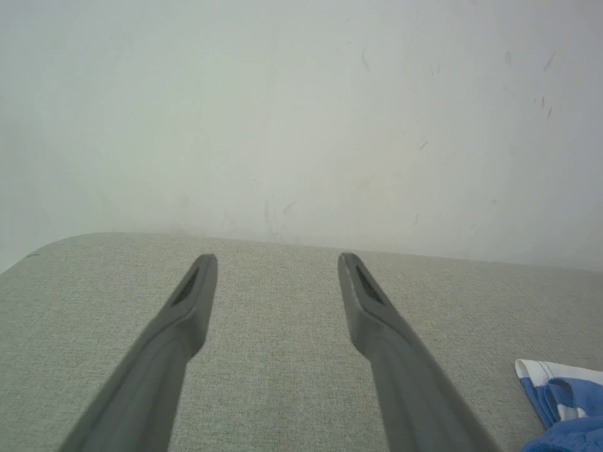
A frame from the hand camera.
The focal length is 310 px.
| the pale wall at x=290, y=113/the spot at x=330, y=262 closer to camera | The spot at x=330, y=262 |
